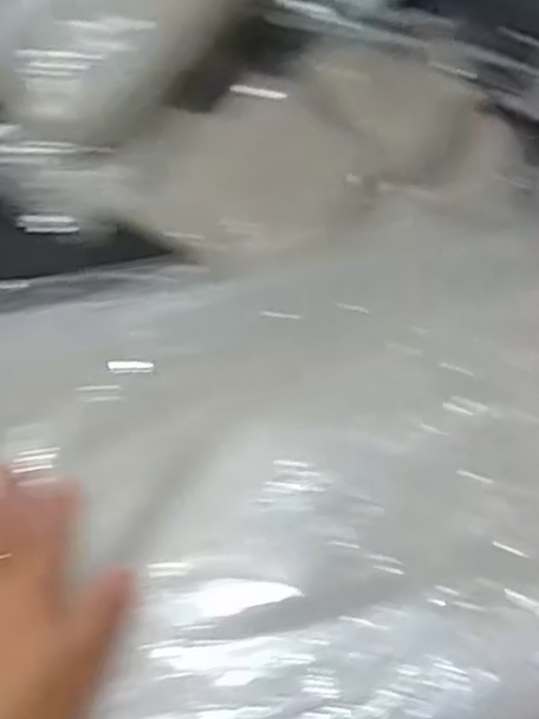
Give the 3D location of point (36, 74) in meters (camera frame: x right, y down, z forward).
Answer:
(-0.144, -0.171, 0.589)

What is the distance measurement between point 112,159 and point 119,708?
0.37m

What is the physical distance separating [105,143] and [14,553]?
0.29m

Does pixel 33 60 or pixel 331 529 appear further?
pixel 33 60

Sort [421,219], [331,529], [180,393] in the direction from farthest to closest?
1. [421,219]
2. [180,393]
3. [331,529]

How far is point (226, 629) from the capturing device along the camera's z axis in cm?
41.1

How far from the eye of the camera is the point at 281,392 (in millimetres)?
493

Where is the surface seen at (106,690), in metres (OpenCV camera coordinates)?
(-0.079, 0.159, 0.389)

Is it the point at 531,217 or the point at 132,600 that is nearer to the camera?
the point at 132,600

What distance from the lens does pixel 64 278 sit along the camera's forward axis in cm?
49.4

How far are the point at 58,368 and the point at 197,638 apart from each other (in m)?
0.17

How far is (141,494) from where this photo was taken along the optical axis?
1.513ft

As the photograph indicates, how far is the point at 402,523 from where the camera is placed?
1.449ft

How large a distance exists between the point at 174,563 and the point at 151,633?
0.04 m

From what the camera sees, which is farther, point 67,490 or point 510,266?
point 510,266

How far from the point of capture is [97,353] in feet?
1.60

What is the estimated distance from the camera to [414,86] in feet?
2.09

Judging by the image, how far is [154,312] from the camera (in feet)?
1.63

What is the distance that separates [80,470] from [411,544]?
18.5cm

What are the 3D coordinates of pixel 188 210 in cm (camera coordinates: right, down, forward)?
(-5.1, -9.0, 58.0)

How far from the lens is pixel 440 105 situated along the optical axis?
646 millimetres

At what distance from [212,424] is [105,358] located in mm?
69

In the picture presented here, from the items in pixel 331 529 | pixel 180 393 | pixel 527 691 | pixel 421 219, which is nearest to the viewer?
pixel 527 691
